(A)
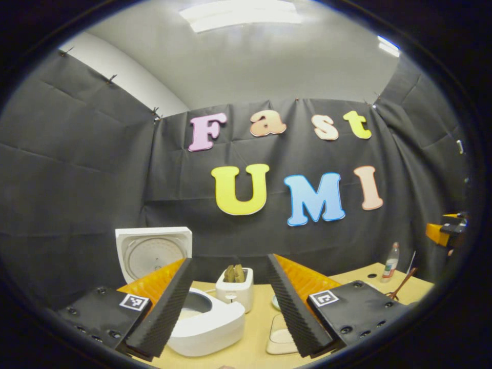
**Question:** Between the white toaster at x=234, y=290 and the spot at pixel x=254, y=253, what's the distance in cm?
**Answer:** approx 39.6 centimeters

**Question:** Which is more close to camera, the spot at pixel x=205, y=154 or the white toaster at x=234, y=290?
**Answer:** The white toaster at x=234, y=290, I think.

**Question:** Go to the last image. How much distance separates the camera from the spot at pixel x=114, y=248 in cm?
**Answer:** It's roughly 69.0 centimeters from the lens.

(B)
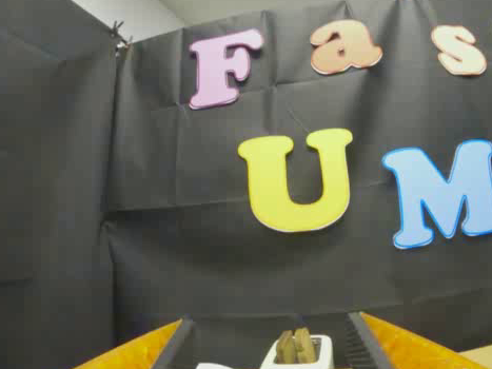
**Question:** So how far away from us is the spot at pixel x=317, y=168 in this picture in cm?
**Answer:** It's about 99.7 centimeters away.

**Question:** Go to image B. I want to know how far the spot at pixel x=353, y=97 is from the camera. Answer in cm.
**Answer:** It's about 100.9 centimeters away.

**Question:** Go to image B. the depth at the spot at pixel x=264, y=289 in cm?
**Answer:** I'd estimate 95.5 centimeters.

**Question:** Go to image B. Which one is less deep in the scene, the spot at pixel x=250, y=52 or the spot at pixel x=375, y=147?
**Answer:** It looks like the spot at pixel x=375, y=147 is nearer.

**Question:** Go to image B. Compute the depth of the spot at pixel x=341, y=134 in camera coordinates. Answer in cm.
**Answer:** Maybe 98.6 centimeters.

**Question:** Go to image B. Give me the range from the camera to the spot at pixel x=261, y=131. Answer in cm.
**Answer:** 109.7 centimeters or so.

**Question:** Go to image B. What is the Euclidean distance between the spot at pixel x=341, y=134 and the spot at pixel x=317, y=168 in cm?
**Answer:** Close to 14.0 centimeters.

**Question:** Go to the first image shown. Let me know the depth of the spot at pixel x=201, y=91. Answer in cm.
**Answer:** The depth is 252.9 centimeters.

